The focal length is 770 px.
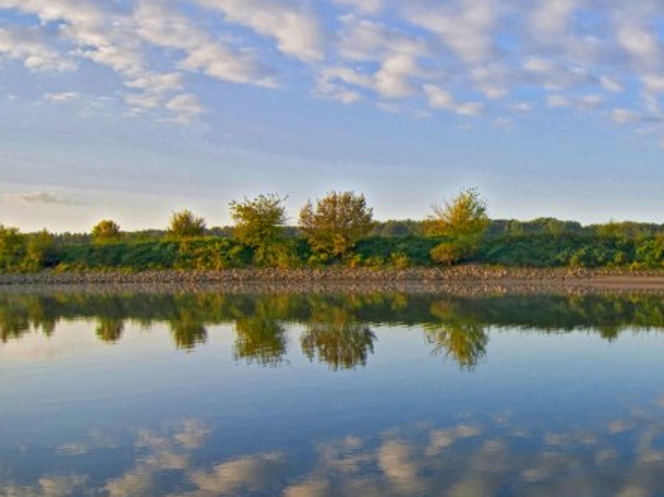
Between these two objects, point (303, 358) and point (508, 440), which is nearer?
point (508, 440)

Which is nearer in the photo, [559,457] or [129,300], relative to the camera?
[559,457]

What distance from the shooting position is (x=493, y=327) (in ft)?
108

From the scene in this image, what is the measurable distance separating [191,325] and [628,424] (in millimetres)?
23178

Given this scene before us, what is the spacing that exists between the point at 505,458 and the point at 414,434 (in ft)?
6.21

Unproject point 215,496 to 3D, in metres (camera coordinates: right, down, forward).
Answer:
(-1.55, 3.30, 10.00)

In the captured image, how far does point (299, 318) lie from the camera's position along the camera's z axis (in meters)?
38.5

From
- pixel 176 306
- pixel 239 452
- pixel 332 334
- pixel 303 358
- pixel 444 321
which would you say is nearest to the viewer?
pixel 239 452

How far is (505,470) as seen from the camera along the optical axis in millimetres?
11421

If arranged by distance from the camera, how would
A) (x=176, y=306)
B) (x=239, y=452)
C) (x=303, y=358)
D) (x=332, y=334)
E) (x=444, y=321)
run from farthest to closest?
(x=176, y=306), (x=444, y=321), (x=332, y=334), (x=303, y=358), (x=239, y=452)

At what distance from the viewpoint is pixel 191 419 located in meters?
14.6

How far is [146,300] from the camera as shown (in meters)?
57.5

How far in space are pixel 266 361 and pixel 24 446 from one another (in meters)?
10.5

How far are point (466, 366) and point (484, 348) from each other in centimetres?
421

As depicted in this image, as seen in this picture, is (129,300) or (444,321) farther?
(129,300)

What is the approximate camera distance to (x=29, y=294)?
238ft

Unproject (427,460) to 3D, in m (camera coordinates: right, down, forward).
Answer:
(1.44, 3.24, 11.89)

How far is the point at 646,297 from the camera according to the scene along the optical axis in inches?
2189

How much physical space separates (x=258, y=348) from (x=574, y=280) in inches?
2270

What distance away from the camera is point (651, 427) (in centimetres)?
1461

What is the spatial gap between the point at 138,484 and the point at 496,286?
67395 mm

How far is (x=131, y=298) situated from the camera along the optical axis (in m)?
59.9

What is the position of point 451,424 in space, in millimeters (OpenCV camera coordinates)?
(2188, 3268, 14486)
